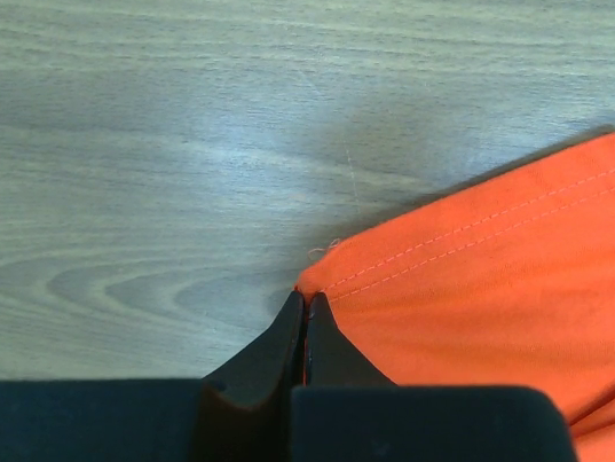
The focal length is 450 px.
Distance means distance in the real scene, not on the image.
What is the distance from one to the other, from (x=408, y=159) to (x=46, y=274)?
0.479 ft

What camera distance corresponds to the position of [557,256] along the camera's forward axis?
158mm

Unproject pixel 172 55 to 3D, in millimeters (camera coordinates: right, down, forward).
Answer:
(-48, -62, 162)

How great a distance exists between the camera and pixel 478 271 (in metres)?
0.161

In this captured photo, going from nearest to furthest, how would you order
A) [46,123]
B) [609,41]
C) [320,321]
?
1. [320,321]
2. [609,41]
3. [46,123]

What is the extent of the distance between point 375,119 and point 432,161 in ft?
0.083

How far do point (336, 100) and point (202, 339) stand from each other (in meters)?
0.104

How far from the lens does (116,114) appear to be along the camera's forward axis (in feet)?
0.547

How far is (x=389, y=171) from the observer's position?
0.529ft

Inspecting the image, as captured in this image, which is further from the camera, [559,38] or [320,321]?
[559,38]

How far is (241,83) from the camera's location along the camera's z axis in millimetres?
161

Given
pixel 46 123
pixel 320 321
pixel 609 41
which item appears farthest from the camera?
pixel 46 123

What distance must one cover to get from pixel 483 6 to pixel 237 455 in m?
0.159

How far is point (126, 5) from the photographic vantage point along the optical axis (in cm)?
16.1

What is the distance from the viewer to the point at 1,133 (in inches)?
6.75

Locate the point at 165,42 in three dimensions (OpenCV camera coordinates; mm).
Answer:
(-50, -66, 162)

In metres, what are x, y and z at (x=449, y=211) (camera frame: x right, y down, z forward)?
(0.051, -0.007, 0.160)

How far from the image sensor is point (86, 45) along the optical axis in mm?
164

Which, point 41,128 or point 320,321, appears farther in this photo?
point 41,128

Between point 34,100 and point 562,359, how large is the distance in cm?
21.9

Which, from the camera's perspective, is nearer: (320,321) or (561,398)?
(320,321)

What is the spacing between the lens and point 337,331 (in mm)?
105

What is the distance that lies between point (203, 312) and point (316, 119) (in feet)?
0.278
